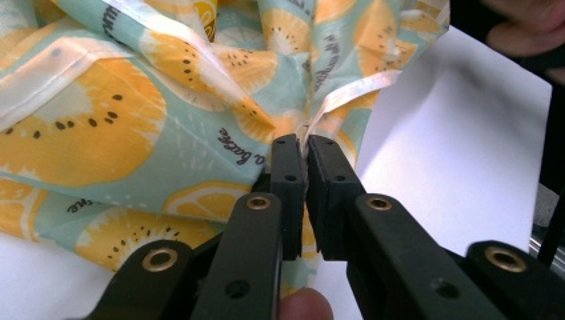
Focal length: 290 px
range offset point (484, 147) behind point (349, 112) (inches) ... 2
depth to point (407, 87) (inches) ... 8
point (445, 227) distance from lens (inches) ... 6
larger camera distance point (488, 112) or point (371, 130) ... point (488, 112)
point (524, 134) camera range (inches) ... 8
